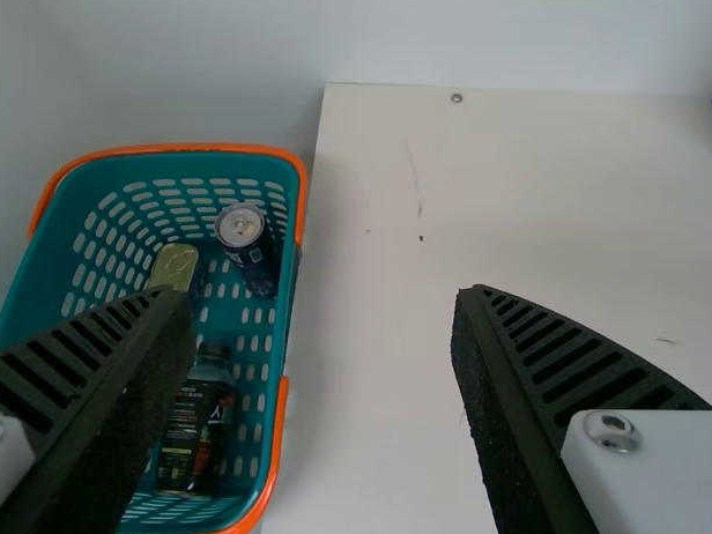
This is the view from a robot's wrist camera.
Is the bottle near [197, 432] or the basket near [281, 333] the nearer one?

The basket

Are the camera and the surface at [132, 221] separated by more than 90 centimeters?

No

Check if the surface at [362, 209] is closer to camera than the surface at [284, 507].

No

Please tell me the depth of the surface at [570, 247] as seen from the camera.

Approximately 47.8 centimeters

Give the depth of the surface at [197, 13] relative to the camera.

Approximately 51.0 centimeters

